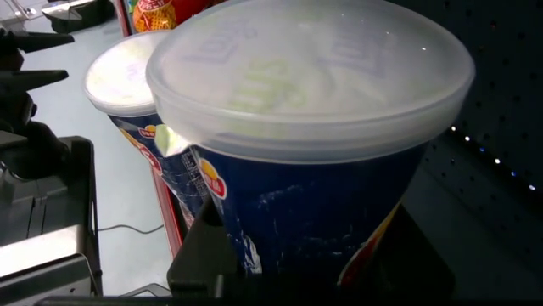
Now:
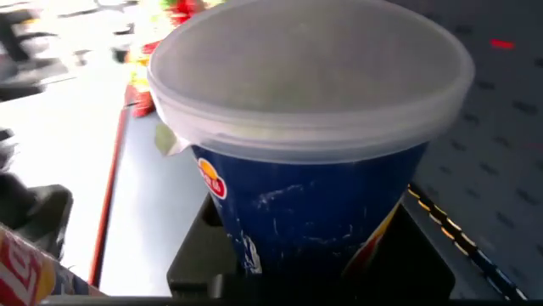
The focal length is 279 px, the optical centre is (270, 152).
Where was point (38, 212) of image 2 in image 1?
[72, 159]
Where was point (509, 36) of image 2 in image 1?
out of view
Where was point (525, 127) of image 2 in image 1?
[469, 22]
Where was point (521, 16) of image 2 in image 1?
out of view
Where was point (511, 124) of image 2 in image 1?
[461, 23]
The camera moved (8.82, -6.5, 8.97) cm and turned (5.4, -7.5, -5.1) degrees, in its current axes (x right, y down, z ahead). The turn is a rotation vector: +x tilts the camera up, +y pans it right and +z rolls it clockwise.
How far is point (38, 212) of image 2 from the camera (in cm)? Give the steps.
In image 1: (72, 159)
Lens distortion: small
Corrected for the turn = (72, 159) rotated by (-5.4, 7.5, 5.1) degrees = (121, 169)
Disparity in x = 121 - 38 = 83 px
Pixels from centre = 121 - 270 = -149 px
Depth = (focal length * move right - pixels from centre * move ahead) / disparity = (279 * 8.82 - (-149) * 8.97) / 83 = (2460.78 - (-1336.53)) / 83 = 3797.31 / 83 = 45.8 cm
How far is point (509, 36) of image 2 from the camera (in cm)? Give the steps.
In image 1: out of view, so can't triangulate
Depth by eye ≈ 14.5 cm
